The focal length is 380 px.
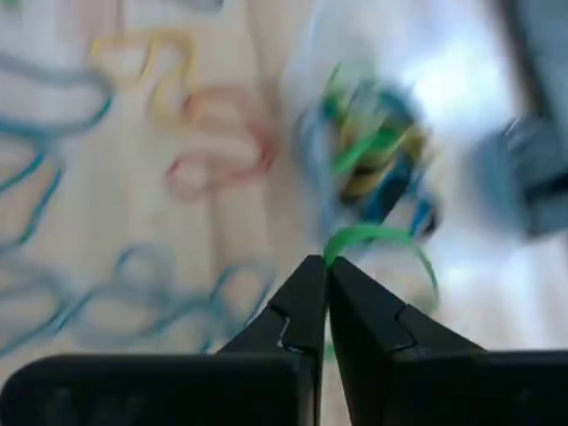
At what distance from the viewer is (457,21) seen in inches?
17.17

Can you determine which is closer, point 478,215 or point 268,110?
point 268,110

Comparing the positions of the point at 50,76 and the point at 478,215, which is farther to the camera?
the point at 478,215

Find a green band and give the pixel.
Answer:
(376, 241)

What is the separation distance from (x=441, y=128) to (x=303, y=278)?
0.341 m

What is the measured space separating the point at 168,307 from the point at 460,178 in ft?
0.951

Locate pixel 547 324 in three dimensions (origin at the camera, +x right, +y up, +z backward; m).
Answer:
(0.253, -0.107, -0.358)

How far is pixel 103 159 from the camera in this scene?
246 millimetres

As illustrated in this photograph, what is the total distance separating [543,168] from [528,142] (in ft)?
0.098

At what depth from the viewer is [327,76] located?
1.103 feet

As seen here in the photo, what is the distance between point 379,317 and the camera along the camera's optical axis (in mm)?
71

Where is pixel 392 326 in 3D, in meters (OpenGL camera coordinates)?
(0.019, -0.020, -0.068)

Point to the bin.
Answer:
[376, 135]

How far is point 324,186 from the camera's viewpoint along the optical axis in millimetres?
285

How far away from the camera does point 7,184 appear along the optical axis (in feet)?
0.729

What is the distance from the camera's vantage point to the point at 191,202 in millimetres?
260

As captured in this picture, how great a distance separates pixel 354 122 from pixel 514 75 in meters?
0.290

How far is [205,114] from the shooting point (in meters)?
0.281

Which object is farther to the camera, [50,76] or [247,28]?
[247,28]
